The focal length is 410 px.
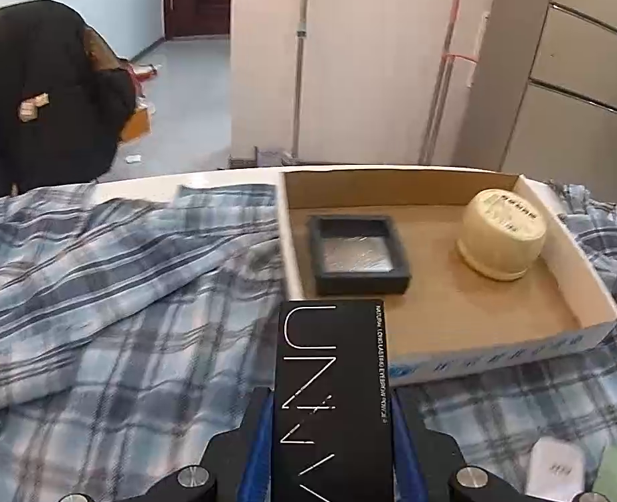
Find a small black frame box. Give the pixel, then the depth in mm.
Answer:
(359, 263), 304 mm

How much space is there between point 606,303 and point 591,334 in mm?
34

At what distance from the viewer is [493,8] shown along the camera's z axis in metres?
1.234

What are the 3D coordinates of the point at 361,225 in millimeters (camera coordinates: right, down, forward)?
(43, -21, 334)

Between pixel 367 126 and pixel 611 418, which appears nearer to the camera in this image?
pixel 611 418

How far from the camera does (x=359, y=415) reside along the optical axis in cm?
10.7

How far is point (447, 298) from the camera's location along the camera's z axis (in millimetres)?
303

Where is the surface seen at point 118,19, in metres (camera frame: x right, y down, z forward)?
(-1.545, -1.902, 2.687)

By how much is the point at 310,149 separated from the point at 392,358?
1566 mm

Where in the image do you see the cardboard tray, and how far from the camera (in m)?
(586, 277), 0.283 m

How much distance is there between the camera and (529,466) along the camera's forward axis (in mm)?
197

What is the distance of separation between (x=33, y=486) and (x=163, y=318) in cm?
14.9

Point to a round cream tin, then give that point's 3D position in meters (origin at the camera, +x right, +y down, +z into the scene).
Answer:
[502,236], at (0.149, -0.013, 0.292)

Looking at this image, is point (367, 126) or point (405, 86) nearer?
point (405, 86)

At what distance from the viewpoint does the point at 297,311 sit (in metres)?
0.131

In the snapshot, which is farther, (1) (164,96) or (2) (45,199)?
(1) (164,96)

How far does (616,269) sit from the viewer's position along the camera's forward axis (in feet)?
1.019

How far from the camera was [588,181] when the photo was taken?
3.902 ft

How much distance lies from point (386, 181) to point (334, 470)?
29.4 centimetres

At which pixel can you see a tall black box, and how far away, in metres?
(332,404), 0.110 metres

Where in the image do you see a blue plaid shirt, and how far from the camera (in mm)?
(77, 324), 257 mm

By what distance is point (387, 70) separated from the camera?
147.2cm
